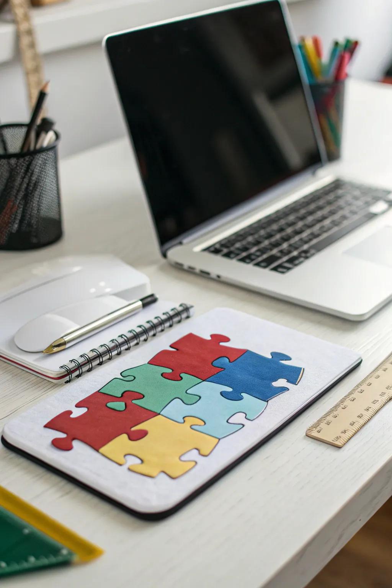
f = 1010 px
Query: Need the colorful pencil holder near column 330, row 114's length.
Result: ~3.4 inches.
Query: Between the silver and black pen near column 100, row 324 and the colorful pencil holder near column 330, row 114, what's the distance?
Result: ~18.5 inches.
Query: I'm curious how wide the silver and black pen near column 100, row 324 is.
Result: ~0.3 inches.
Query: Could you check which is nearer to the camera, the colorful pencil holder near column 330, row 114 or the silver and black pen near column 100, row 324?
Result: The silver and black pen.
